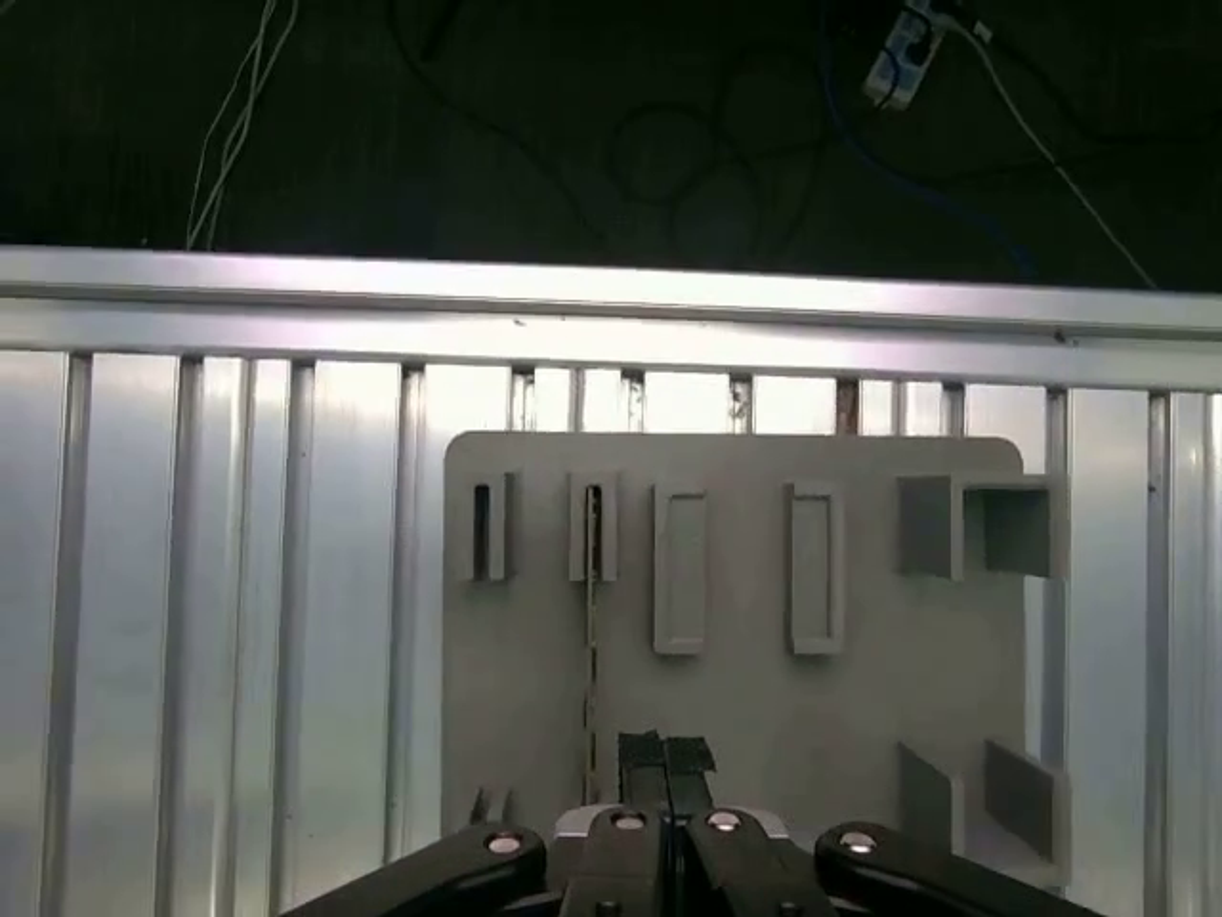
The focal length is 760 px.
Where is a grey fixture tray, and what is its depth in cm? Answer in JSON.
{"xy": [770, 625], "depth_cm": 26.7}
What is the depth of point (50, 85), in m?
1.102
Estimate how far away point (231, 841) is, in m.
0.267
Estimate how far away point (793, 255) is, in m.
1.123
